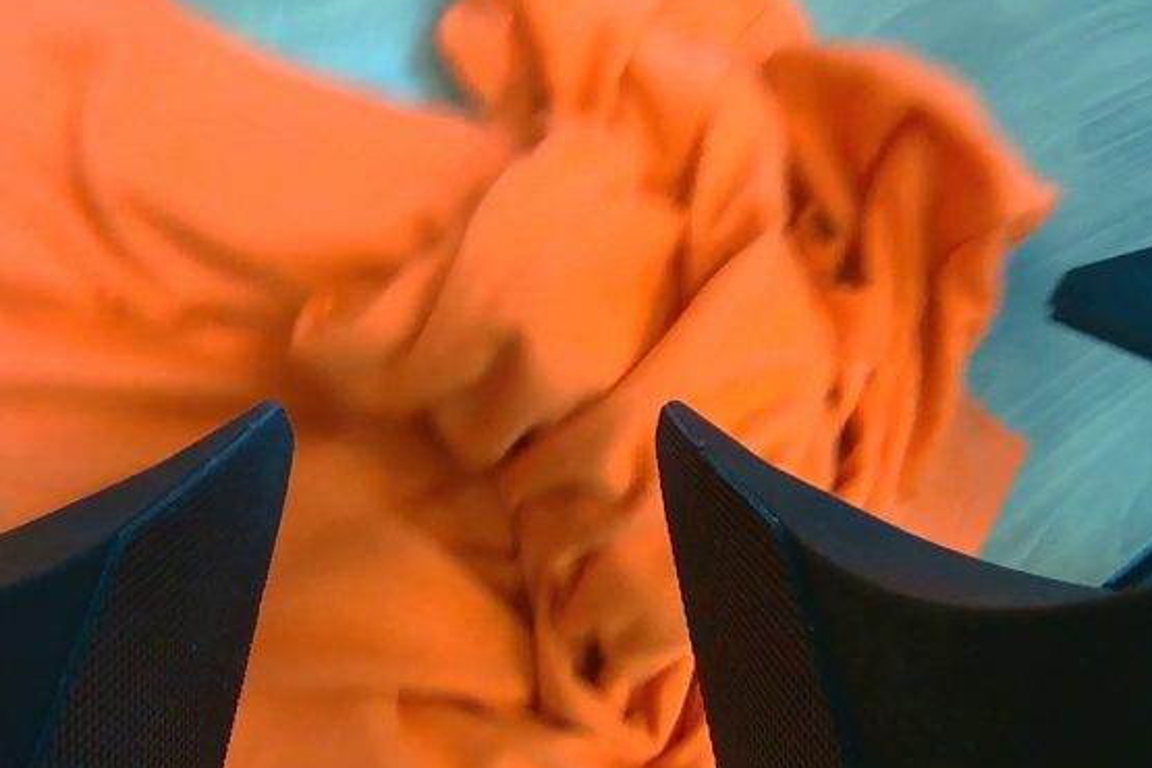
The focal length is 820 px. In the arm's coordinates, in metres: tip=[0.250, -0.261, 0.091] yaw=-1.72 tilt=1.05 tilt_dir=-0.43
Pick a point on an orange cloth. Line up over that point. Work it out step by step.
Orange cloth: pixel (117, 227)
Going straight down, the gripper lands at: (399, 419)
Gap right in the image ≈ -0.061 m
Gap up in the image ≈ 0.042 m
Image right, in the arm's axes = (cos(yaw), sin(yaw)) = (cos(-1.72), sin(-1.72)) = (-0.149, -0.989)
Image up, in the arm's axes = (-sin(yaw), cos(yaw)) = (0.989, -0.149)
Move = gap right × image right + gap up × image up = -0.061 × (-0.149, -0.989) + 0.042 × (0.989, -0.149) = (0.051, 0.054) m
New position = tip + move = (0.250, -0.261) + (0.051, 0.054) = (0.301, -0.207) m
Distance to move = √(0.051² + 0.054²) = 0.074 m
Lined up already (within 0.02 m)? 0.074 ≥ 0.02, so no
